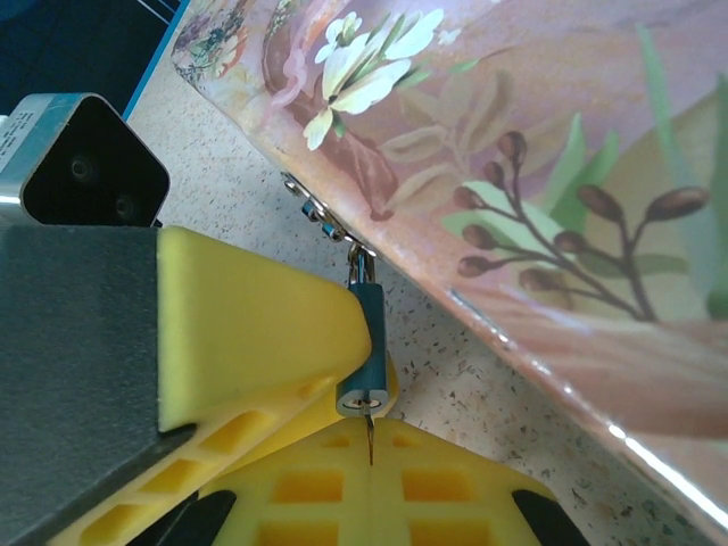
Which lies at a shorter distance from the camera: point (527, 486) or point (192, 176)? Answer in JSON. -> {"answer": "point (527, 486)"}
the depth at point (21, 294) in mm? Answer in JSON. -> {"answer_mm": 62}
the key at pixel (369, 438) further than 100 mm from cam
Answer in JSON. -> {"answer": false}
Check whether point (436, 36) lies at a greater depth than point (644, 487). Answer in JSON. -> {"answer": false}
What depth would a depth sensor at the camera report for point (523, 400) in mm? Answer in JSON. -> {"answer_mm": 127}
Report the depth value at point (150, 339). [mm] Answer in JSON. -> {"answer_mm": 59}
